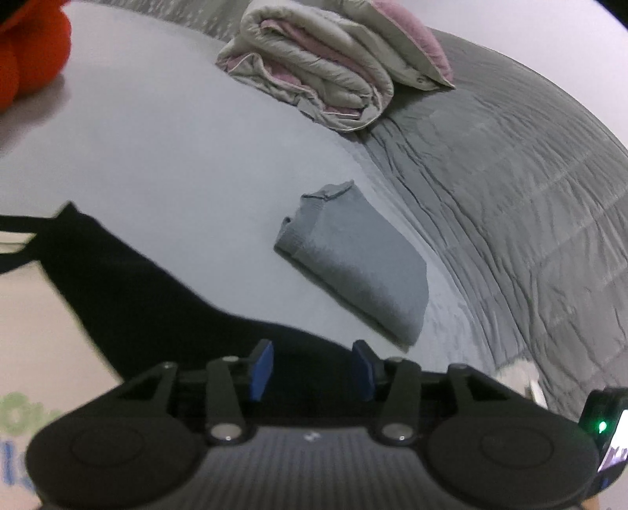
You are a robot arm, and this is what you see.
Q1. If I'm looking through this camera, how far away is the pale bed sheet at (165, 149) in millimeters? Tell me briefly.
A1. 283 mm from the camera.

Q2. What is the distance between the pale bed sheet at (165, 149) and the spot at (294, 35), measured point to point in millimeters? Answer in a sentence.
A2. My estimate is 540 mm.

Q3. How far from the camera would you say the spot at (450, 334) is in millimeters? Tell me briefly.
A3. Approximately 441 mm.

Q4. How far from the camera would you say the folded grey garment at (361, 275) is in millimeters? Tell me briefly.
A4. 300 mm from the camera.

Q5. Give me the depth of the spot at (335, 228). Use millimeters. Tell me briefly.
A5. 315 mm, roughly.

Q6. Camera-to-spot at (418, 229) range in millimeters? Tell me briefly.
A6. 623 mm or so.

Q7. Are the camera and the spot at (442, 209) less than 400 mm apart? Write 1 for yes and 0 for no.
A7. 0

